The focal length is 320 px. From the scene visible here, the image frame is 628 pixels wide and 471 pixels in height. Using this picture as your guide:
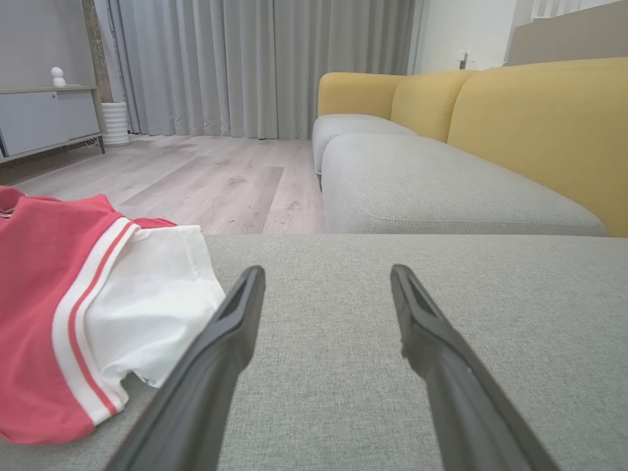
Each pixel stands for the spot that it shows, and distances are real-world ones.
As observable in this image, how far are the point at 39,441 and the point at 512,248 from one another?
46.7 cm

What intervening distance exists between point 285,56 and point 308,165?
1.60 metres

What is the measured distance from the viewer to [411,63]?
10.570 feet

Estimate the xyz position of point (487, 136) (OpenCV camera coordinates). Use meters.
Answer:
(0.668, -0.383, 1.218)

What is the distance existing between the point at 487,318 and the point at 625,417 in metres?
0.10

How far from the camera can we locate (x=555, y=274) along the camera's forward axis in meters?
0.33

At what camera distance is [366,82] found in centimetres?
261.7

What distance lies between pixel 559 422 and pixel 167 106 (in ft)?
13.18

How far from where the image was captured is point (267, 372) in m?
0.21

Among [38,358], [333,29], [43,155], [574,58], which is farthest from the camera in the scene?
[333,29]

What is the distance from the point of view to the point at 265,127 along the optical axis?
3576 mm

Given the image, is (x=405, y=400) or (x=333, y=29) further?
(x=333, y=29)

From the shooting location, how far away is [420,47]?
2.96 m

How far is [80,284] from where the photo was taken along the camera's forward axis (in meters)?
0.20

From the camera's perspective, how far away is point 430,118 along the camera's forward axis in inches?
70.60

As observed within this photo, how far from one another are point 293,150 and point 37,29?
2038 millimetres

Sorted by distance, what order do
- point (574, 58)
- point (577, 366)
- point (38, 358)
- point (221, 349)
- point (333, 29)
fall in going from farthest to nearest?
1. point (333, 29)
2. point (574, 58)
3. point (577, 366)
4. point (38, 358)
5. point (221, 349)

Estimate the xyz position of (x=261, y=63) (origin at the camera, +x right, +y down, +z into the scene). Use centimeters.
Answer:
(-53.1, -174.2, 332.1)

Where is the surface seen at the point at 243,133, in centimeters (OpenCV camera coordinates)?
(-78.1, -112.3, 361.8)

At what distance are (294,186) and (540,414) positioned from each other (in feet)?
5.95

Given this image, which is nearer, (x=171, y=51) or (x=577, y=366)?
(x=577, y=366)

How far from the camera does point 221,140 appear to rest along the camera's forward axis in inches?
132.51

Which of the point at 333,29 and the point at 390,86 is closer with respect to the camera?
the point at 390,86
